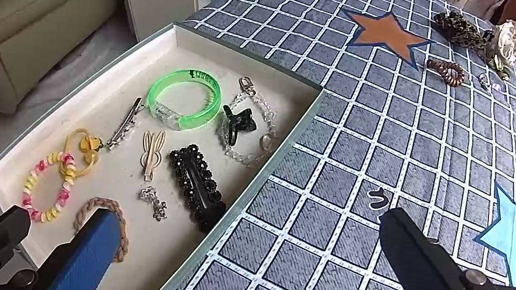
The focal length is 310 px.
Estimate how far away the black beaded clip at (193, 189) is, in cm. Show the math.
Actual size ≈ 3.0 cm
Endpoints: (182, 195), (214, 181)
Size in pixels = sqrt((214 - 182)^2 + (195 - 181)^2) = 35 px
Depth = focal length * actual size / size in pixels = 310 * 3.0 / 35 = 26.6 cm
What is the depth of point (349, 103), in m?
0.333
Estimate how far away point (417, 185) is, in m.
0.267
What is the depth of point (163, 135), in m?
0.292
